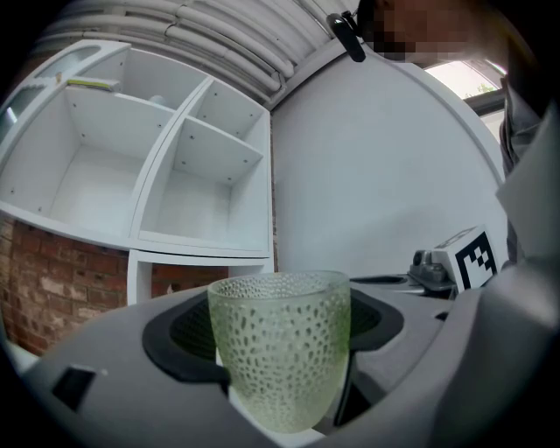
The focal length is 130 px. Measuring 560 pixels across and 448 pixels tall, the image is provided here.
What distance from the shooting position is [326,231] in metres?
0.578

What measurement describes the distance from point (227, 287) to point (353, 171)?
633mm

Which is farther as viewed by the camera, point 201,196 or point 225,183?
point 225,183

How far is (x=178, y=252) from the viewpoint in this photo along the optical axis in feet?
0.611

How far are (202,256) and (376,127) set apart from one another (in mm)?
815

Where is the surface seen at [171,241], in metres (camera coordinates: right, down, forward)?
(-0.180, 0.030, 0.182)

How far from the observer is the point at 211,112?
452mm

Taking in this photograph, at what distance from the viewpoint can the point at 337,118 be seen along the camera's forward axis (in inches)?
24.54

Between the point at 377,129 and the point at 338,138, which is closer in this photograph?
the point at 377,129

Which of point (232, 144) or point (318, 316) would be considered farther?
point (232, 144)

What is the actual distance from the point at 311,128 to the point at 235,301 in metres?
0.990

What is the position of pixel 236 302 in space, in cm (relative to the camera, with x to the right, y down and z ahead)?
(-2.5, 4.5, 6.7)

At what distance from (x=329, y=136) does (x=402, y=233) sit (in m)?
0.623

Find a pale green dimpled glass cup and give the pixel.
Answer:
[280, 351]

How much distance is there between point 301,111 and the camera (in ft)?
2.832

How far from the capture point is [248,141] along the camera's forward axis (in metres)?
0.532

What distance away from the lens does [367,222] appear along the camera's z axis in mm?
455

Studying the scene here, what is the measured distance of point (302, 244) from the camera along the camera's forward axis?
2.160ft
